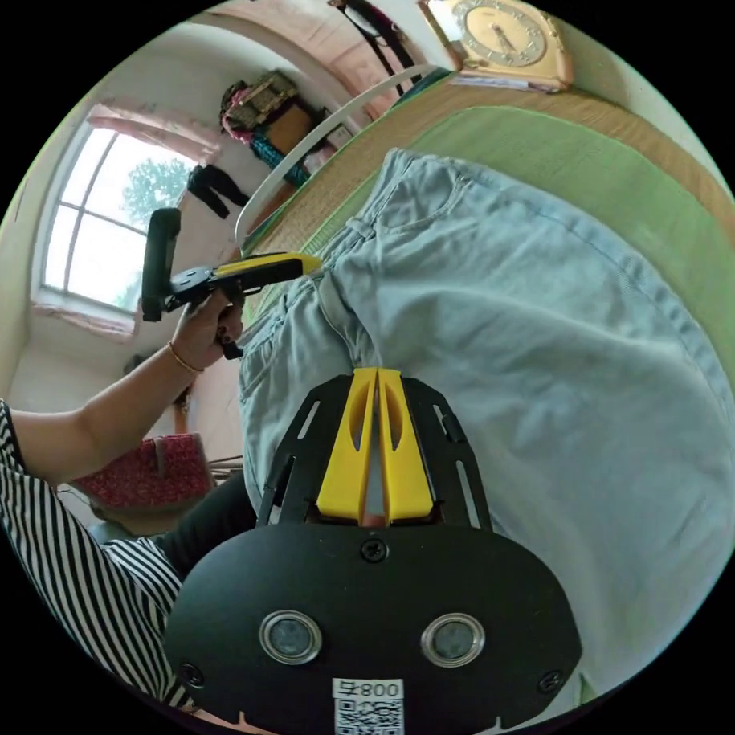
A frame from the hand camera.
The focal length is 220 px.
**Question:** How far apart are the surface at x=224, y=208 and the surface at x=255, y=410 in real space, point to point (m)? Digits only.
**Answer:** 2.737

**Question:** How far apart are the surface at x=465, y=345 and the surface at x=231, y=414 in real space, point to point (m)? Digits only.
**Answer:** 1.948

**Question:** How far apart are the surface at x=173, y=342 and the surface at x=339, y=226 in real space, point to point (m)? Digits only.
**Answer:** 0.315

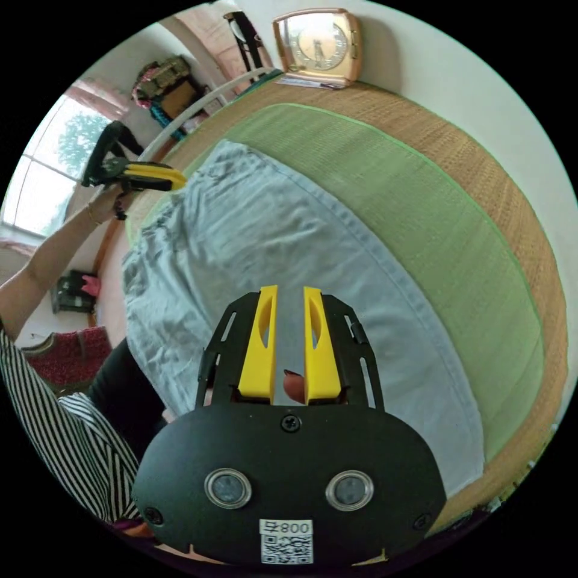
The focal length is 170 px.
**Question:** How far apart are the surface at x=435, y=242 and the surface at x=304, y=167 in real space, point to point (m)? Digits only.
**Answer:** 0.251

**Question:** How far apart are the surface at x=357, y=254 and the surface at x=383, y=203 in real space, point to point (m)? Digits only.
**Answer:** 0.098

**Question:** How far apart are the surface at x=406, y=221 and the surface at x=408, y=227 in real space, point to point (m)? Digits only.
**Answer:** 0.010

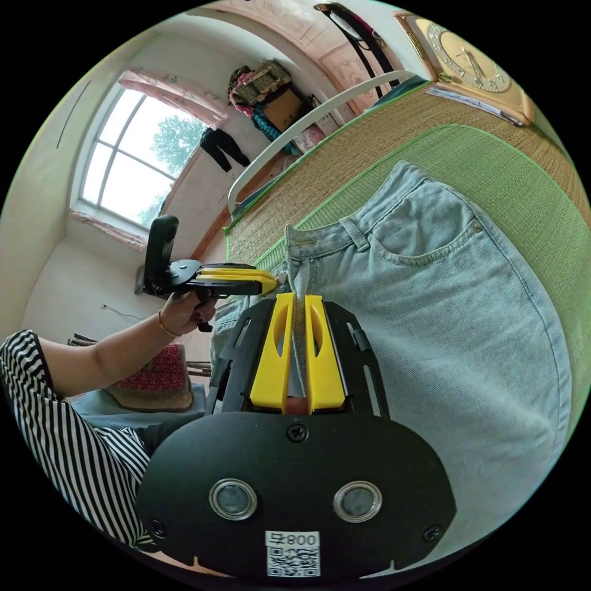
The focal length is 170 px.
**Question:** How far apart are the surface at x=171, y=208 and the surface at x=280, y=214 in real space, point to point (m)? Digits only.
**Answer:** 2.890

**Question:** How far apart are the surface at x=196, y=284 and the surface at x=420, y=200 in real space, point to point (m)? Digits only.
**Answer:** 0.299

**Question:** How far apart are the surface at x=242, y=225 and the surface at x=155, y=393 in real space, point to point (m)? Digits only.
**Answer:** 1.021

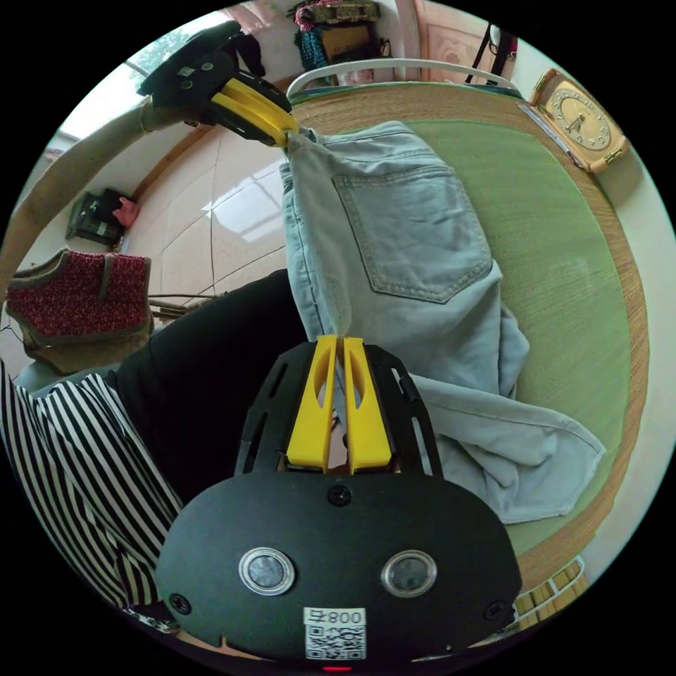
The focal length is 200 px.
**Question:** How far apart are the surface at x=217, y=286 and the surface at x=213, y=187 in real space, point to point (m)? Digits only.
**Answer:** 0.916

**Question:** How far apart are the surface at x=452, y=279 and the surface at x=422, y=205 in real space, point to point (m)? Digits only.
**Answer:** 0.108

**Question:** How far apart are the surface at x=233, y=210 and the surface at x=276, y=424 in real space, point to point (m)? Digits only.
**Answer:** 1.470

